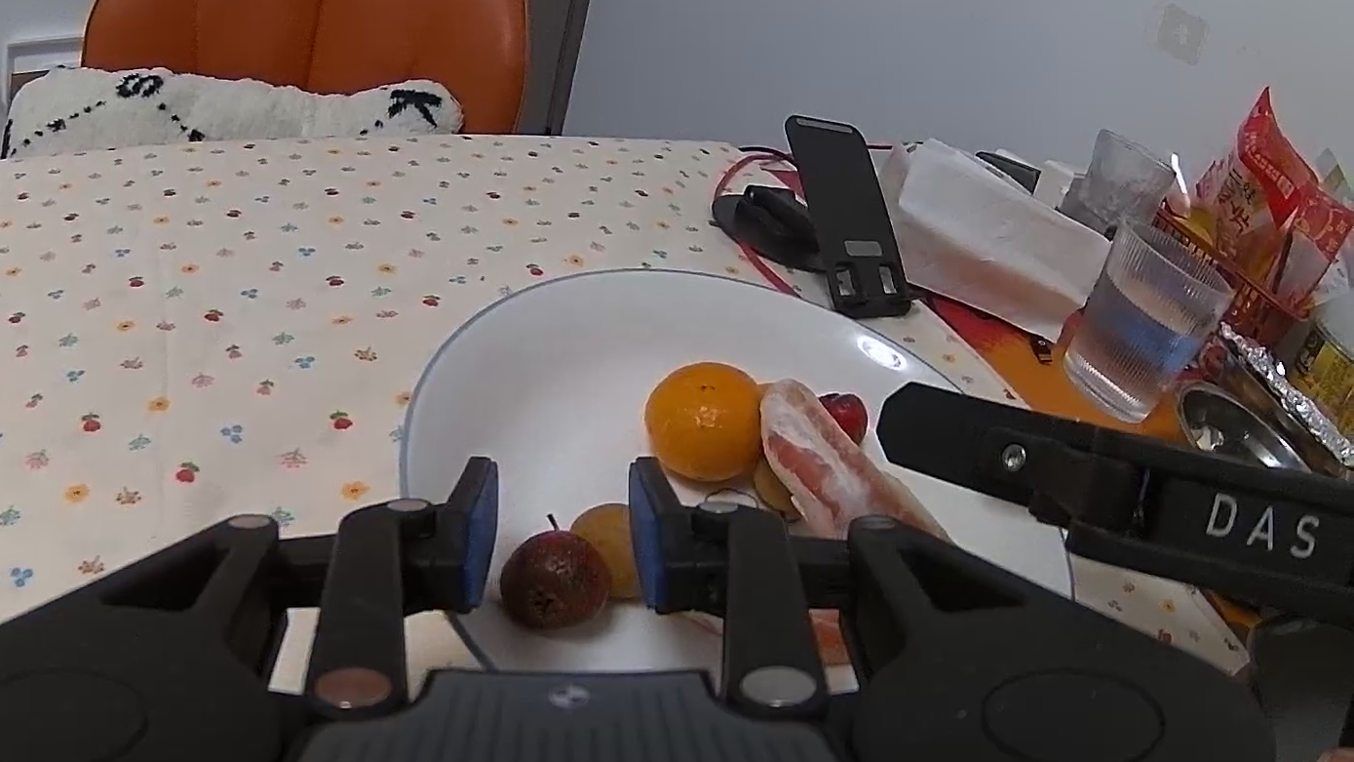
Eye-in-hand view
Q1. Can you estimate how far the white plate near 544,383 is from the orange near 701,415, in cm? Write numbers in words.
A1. five centimetres

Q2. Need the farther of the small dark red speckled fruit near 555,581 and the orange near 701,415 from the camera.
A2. the orange

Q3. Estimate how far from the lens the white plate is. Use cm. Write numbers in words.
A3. twenty-three centimetres

